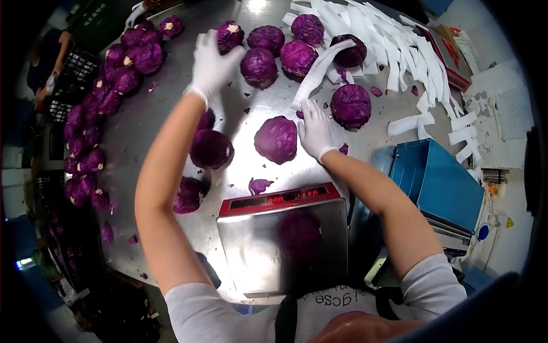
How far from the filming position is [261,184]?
47.1cm

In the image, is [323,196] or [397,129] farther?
[397,129]

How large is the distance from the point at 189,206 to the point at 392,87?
0.72 meters

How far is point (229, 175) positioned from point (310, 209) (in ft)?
0.80

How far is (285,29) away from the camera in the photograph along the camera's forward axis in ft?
1.50

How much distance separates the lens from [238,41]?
1.369 ft

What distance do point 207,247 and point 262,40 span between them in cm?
63.3

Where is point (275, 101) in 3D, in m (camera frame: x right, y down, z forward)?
(0.011, -0.201, 0.472)

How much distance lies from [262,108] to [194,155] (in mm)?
226

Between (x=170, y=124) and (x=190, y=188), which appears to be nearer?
(x=170, y=124)

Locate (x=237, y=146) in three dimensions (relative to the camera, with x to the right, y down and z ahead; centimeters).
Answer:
(-9.4, -7.0, 48.4)

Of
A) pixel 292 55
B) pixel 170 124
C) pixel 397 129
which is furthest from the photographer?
pixel 397 129

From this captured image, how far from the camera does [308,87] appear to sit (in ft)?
1.39

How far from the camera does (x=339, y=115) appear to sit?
42.3 centimetres

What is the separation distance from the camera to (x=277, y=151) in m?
0.39

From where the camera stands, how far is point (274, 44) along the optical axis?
40.2 cm

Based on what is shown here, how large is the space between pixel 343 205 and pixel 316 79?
12.71 inches

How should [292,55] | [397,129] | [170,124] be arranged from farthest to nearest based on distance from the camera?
[397,129], [292,55], [170,124]

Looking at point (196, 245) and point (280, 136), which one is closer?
point (280, 136)

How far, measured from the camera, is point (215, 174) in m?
0.48

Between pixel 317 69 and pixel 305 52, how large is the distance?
2.20 inches

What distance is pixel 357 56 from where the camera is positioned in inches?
14.47

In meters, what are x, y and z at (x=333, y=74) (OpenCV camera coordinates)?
(0.182, -0.286, 0.438)
